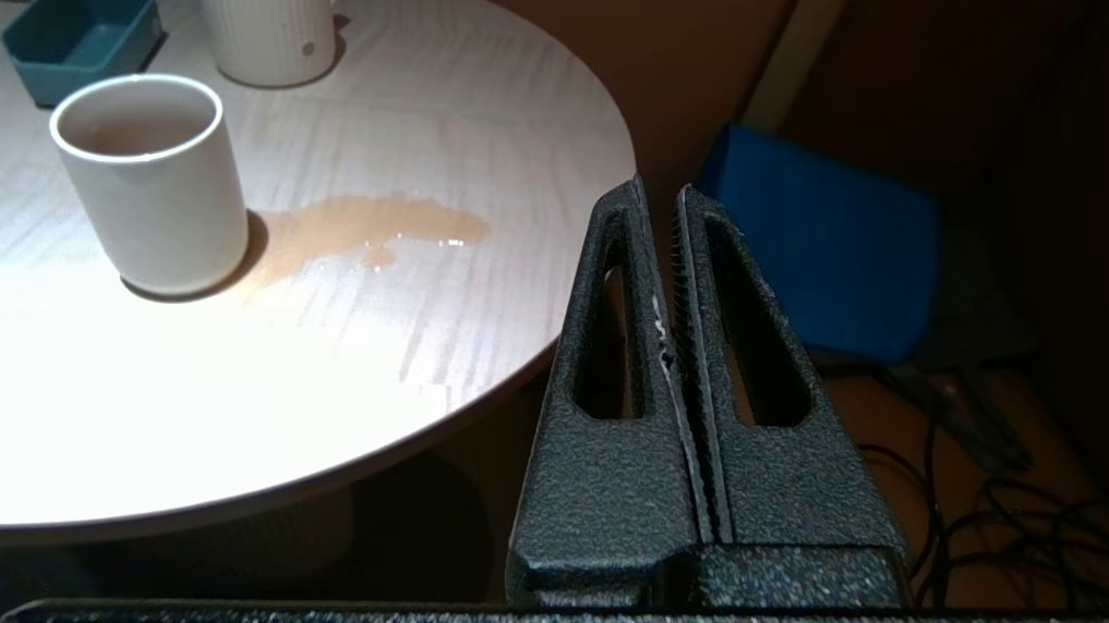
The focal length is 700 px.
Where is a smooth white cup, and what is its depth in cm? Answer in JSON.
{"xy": [160, 158], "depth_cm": 32.5}
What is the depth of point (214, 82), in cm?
54.3
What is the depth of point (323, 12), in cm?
54.3
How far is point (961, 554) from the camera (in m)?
0.67
